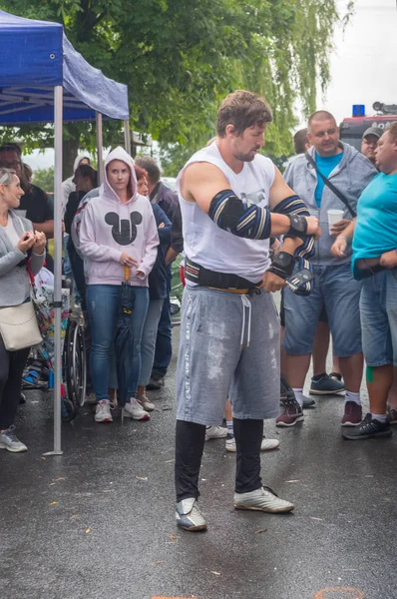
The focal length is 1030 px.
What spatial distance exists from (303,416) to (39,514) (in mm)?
2818

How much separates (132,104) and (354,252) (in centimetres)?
1113

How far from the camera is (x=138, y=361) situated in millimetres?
7918

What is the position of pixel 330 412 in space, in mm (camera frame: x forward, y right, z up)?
(8008, 1023, -876)

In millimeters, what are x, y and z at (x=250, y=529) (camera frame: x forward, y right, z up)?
(5168, 262, -1148)

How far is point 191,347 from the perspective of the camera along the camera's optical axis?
519 cm

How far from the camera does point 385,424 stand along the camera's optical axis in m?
7.20

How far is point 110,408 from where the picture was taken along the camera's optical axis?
8.00 metres

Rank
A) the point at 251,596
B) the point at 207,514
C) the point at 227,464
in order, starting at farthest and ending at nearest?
the point at 227,464, the point at 207,514, the point at 251,596

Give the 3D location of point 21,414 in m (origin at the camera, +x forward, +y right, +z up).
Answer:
(8.14, -1.39, -0.91)

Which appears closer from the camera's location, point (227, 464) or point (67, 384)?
point (227, 464)

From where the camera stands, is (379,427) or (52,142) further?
(52,142)

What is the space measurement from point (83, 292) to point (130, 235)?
0.96 meters

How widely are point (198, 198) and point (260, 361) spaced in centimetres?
93

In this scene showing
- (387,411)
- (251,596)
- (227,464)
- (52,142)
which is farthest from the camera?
(52,142)

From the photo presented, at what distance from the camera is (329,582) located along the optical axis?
14.6ft

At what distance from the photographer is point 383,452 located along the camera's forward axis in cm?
677

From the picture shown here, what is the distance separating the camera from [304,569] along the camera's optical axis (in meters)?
4.61

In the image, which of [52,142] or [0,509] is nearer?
[0,509]

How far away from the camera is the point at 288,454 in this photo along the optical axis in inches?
265

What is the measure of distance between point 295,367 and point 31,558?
3234mm

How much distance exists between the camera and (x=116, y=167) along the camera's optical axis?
25.4 feet

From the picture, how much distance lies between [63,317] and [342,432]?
2254 millimetres
